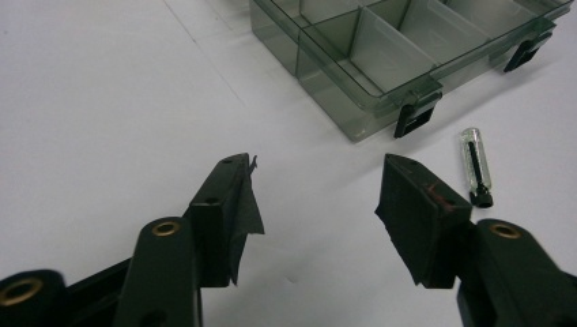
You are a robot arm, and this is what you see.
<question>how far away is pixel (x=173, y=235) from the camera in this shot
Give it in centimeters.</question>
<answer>6.7 centimeters</answer>
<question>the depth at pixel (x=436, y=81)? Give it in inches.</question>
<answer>6.4 inches</answer>
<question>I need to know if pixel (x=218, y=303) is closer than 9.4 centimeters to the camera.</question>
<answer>No</answer>
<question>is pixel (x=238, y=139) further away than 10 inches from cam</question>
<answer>No</answer>
